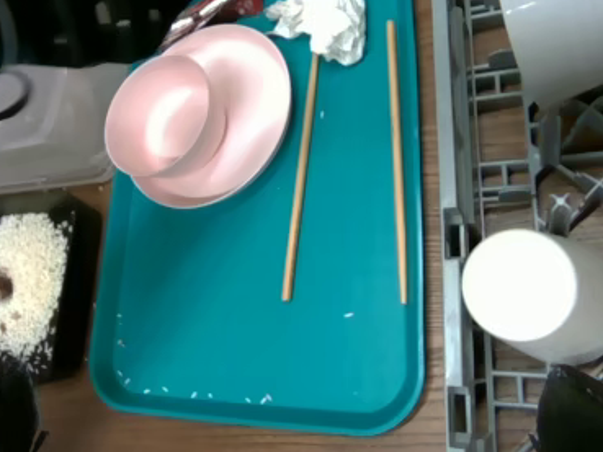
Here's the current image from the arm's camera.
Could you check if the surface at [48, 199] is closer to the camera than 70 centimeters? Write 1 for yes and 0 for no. 1
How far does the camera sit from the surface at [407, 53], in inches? 17.1 inches
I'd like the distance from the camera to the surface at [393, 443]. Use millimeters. 378 millimeters
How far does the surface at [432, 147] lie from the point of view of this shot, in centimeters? 41.4 centimeters
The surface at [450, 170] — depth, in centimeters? 30.2 centimeters
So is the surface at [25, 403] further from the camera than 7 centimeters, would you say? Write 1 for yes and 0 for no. 1
